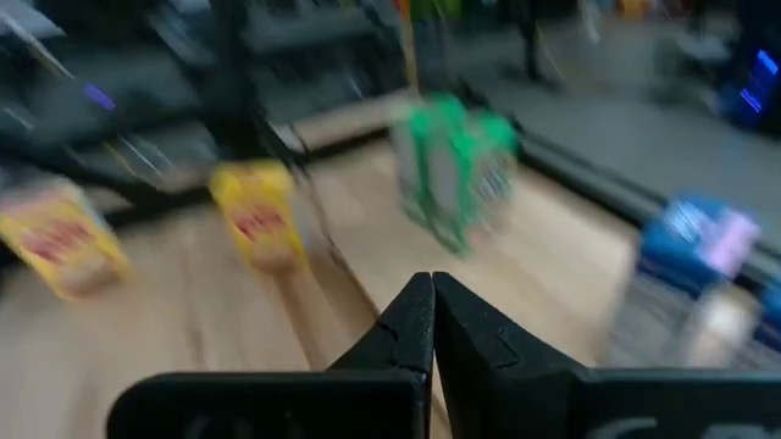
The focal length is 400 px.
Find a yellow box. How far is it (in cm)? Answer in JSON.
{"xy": [250, 187], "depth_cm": 41.9}
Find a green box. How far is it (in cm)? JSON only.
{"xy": [470, 154], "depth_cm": 34.6}
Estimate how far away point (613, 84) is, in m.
3.368
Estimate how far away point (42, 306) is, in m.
0.483
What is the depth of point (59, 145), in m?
0.792
